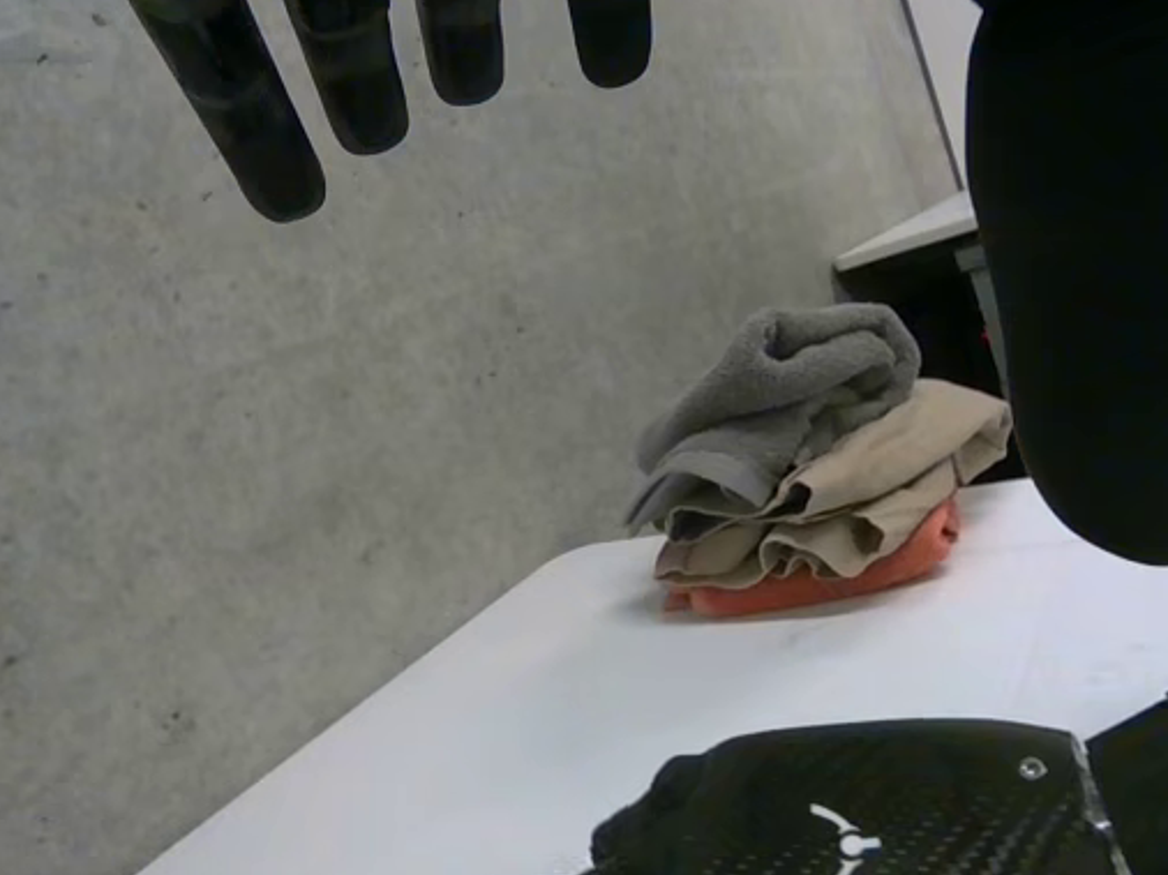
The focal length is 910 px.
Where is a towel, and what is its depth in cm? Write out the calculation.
Pixel: (799, 377)
Edges: (632, 503), (892, 311)
Size in the image = sqrt((892 - 632)^2 + (503 - 311)^2) = 323 px
Real size ≈ 23.6 cm
Distance = focal length * real size / size in the image = 910 * 23.6 / 323 = 66.5 cm
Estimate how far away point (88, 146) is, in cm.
68.3
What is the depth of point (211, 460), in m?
0.711
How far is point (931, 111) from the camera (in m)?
2.517
